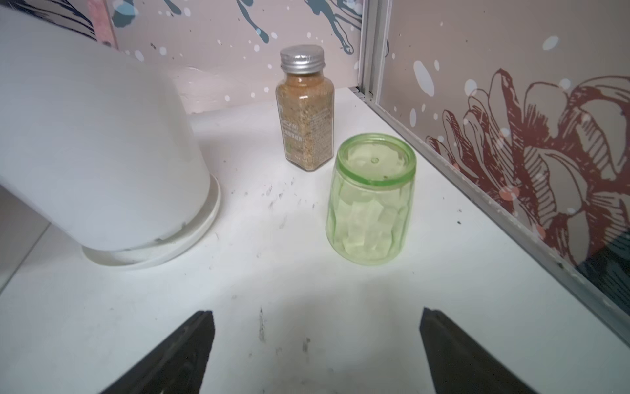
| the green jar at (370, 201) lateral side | right |
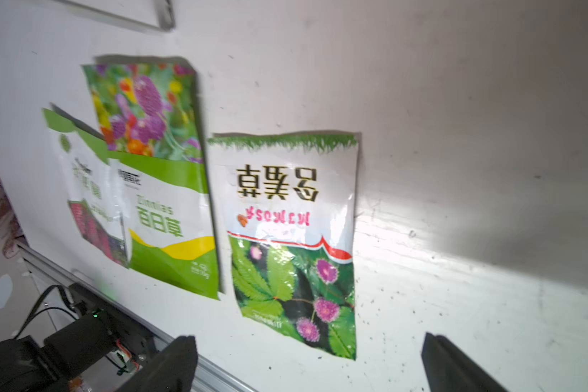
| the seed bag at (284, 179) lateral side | left |
